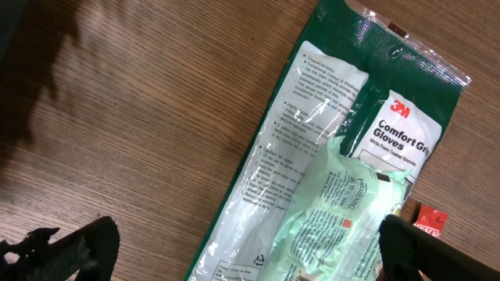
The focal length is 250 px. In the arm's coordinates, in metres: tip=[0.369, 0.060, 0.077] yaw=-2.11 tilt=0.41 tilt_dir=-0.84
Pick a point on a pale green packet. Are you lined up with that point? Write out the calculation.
Pale green packet: at (346, 196)
Going straight down, the gripper lands at: (234, 180)
Offset right in the picture ≈ 0.064 m
Offset up in the picture ≈ -0.002 m
Picture right, in the arm's axes = (cos(yaw), sin(yaw)) = (cos(-2.11), sin(-2.11)) = (-0.513, -0.858)
Picture up, in the arm's axes = (-sin(yaw), cos(yaw)) = (0.858, -0.513)
Move = offset right × picture right + offset up × picture up = 0.064 × (-0.513, -0.858) + (-0.002) × (0.858, -0.513) = (-0.035, -0.054) m
New position = tip + move = (0.369, 0.060) + (-0.035, -0.054) = (0.334, 0.006) m
Length of the move = √((-0.035)² + (-0.054)²) = 0.064 m
Lined up (within 0.02 m)? 0.064 ≥ 0.02, so no
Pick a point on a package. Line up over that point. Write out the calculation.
Package: at (346, 46)
Going straight down, the gripper lands at: (234, 180)
Offset right in the picture ≈ 0.079 m
Offset up in the picture ≈ 0.096 m
Picture right, in the arm's axes = (cos(yaw), sin(yaw)) = (cos(-2.11), sin(-2.11)) = (-0.513, -0.858)
Picture up, in the arm's axes = (-sin(yaw), cos(yaw)) = (0.858, -0.513)
Move = offset right × picture right + offset up × picture up = 0.079 × (-0.513, -0.858) + 0.096 × (0.858, -0.513) = (0.042, -0.117) m
New position = tip + move = (0.369, 0.060) + (0.042, -0.117) = (0.411, -0.057) m
Length of the move = √(0.042² + (-0.117)²) = 0.124 m
Lined up before the move (within 0.02 m)? 0.124 ≥ 0.02, so no
